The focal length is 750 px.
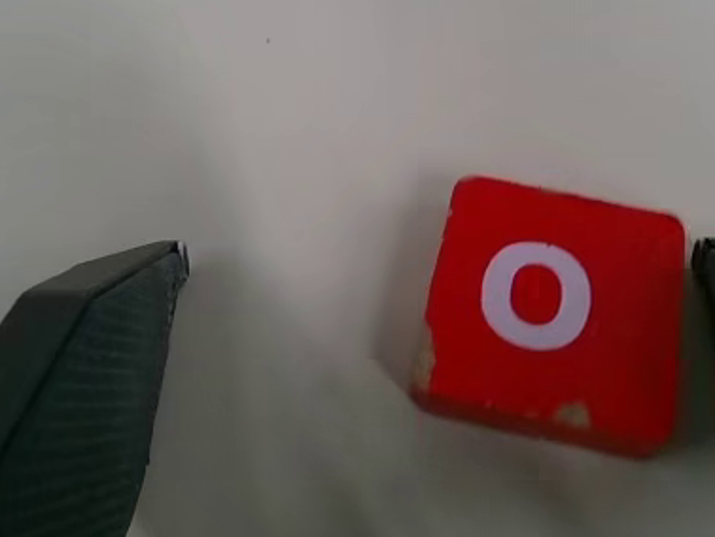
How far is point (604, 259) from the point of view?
0.312ft

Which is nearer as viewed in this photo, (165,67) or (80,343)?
(80,343)

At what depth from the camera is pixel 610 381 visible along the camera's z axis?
3.51 inches

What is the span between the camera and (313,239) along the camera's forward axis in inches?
4.27

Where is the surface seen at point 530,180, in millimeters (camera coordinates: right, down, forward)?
(26, -13, 110)

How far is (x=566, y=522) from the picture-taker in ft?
0.31

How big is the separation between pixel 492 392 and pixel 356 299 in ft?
0.08

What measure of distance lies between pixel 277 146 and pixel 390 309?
0.101 feet

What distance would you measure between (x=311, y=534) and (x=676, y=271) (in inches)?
2.24

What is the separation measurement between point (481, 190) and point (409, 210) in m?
0.01

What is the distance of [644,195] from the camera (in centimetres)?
10.8

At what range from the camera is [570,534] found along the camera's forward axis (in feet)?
0.31

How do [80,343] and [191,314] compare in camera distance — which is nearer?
[80,343]

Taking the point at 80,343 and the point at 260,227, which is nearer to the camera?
the point at 80,343

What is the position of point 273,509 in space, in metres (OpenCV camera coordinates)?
(-0.010, 0.030, 0.096)

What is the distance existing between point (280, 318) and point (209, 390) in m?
0.01

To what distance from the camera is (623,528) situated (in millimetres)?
93

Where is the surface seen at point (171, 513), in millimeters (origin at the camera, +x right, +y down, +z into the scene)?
(-23, 30, 96)

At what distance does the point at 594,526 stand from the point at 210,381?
0.173ft

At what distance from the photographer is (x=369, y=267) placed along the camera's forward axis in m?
0.11

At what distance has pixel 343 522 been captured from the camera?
0.10 m
